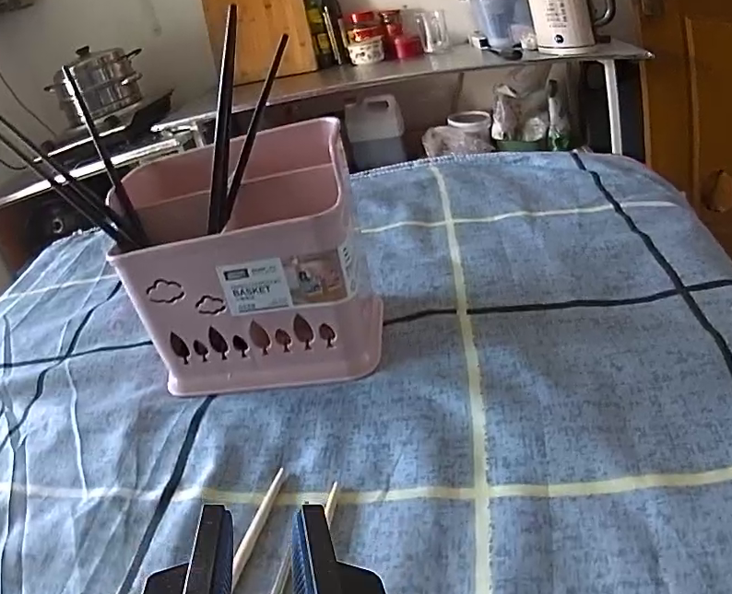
<question>the depth at the spot at pixel <471, 524>?
Options: 5.2 centimeters | 23.8 centimeters | 2.5 centimeters | 11.2 centimeters</question>
<answer>23.8 centimeters</answer>
<question>the depth at the spot at pixel <78, 513>?
Options: 27.6 centimeters | 12.6 centimeters | 2.6 centimeters | 5.7 centimeters</question>
<answer>27.6 centimeters</answer>
<question>the depth at the spot at pixel <466, 521>?
Options: 114.6 centimeters | 24.0 centimeters | 52.4 centimeters</question>
<answer>24.0 centimeters</answer>
<question>the depth at the spot at pixel <64, 442>?
Options: 157.9 centimeters | 342.6 centimeters | 72.8 centimeters | 33.6 centimeters</question>
<answer>33.6 centimeters</answer>
